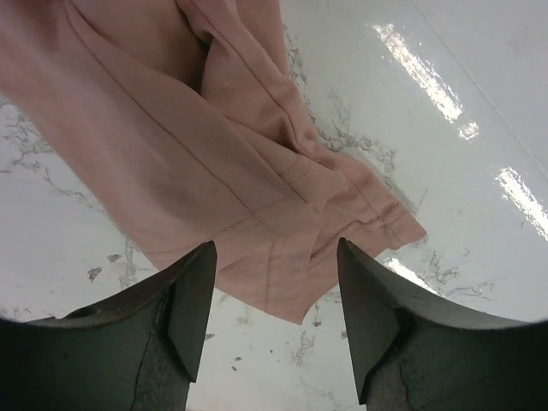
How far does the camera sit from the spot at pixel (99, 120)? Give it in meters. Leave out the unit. 0.143
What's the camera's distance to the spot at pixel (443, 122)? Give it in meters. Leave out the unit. 0.182
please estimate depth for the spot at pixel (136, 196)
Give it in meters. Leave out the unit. 0.173
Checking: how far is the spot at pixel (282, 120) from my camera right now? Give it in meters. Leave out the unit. 0.146
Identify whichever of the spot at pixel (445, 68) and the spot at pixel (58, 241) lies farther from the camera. spot at pixel (58, 241)
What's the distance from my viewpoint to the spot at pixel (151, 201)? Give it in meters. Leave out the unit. 0.168
